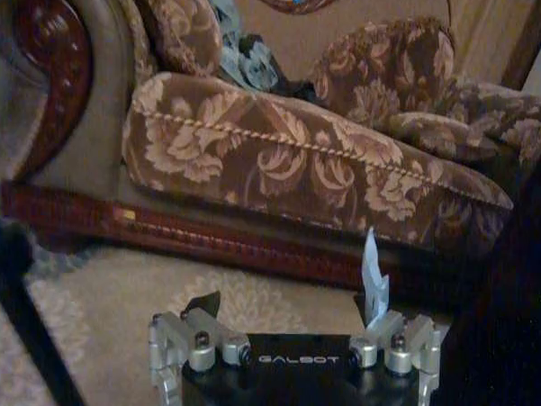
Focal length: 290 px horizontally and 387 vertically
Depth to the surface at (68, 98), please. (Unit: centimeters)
roughly 71.9 centimeters
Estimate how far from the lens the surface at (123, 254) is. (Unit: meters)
roughly 0.957 meters
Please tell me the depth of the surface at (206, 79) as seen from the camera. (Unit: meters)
roughly 0.841 meters
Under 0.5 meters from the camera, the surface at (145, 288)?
no
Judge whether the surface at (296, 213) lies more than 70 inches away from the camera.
no
